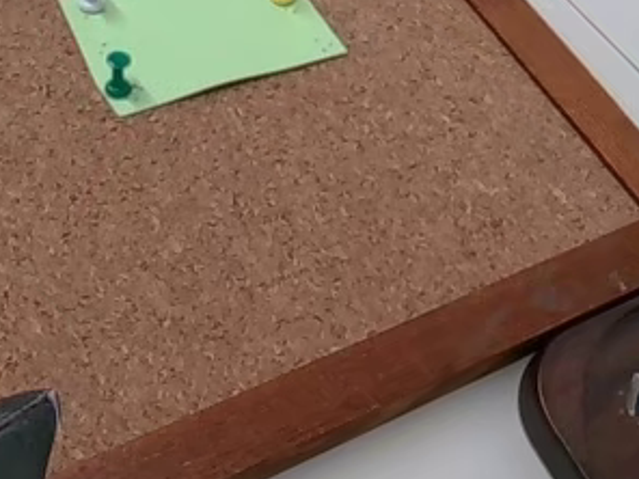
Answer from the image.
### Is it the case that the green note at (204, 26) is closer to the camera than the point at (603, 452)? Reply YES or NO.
NO.

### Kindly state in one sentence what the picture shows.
The picture shows part of a wood-framed cork board with a light green sheet of paper attached to it by push pins.

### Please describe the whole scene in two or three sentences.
A cork board with a reddish-brown wooden frame lies at an angle across the view, with a light green sheet of paper pinned near its upper left. A dark green push pin stands in the paper, and parts of a whitish pin and a yellow pin are visible at the top edge. Dark parts, probably belonging to the gripper, appear in the lower corners, and pale surfaces are visible beyond the frame.

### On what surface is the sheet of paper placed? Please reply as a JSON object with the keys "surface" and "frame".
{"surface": "brown cork board", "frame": "reddish-brown wood"}

